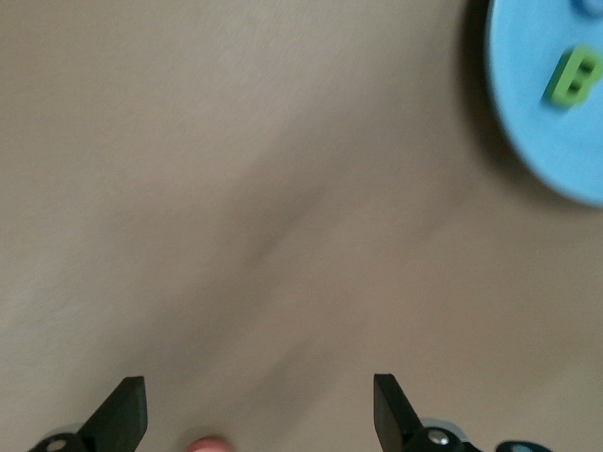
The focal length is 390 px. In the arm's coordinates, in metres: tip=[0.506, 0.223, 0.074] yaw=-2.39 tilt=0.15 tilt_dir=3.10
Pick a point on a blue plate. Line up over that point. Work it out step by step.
Blue plate: at (557, 140)
Where the gripper would land: (253, 309)
Error right in the picture ≈ 0.187 m
Error up in the picture ≈ 0.102 m
Picture right, in the arm's axes = (cos(yaw), sin(yaw)) = (cos(-2.39), sin(-2.39)) = (-0.731, -0.683)
Picture up, in the arm's axes = (-sin(yaw), cos(yaw)) = (0.683, -0.731)
Move = error right · picture right + error up · picture up = 0.187 · (-0.731, -0.683) + 0.102 · (0.683, -0.731) = (-0.067, -0.202) m
Target = tip + move = (0.506, 0.223) + (-0.067, -0.202) = (0.439, 0.021) m
Distance to move = √((-0.067)² + (-0.202)²) = 0.213 m
Lined up to begin with (within 0.02 m)? 0.213 ≥ 0.02, so no
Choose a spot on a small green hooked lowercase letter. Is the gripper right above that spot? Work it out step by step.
Small green hooked lowercase letter: at (579, 69)
Where the gripper would land: (253, 309)
Error right in the picture ≈ 0.194 m
Error up in the picture ≈ 0.142 m
Picture right, in the arm's axes = (cos(yaw), sin(yaw)) = (cos(-2.39), sin(-2.39)) = (-0.731, -0.683)
Picture up, in the arm's axes = (-sin(yaw), cos(yaw)) = (0.683, -0.731)
Move = error right · picture right + error up · picture up = 0.194 · (-0.731, -0.683) + 0.142 · (0.683, -0.731) = (-0.045, -0.236) m
Target = tip + move = (0.506, 0.223) + (-0.045, -0.236) = (0.461, -0.013) m
Distance to move = √((-0.045)² + (-0.236)²) = 0.240 m
Lined up (within 0.02 m)? 0.240 ≥ 0.02, so no
